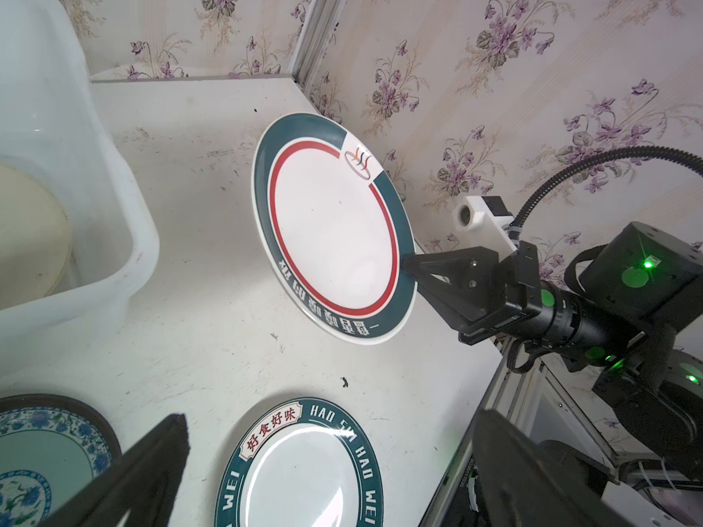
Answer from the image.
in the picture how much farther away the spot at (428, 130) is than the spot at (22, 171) 0.301 metres
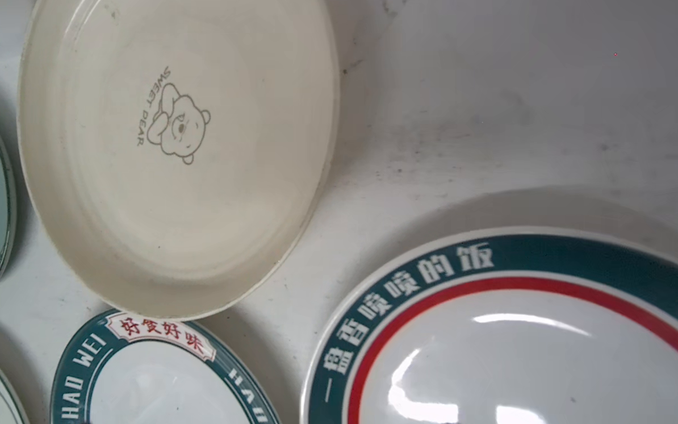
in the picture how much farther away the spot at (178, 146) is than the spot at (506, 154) 0.031 metres
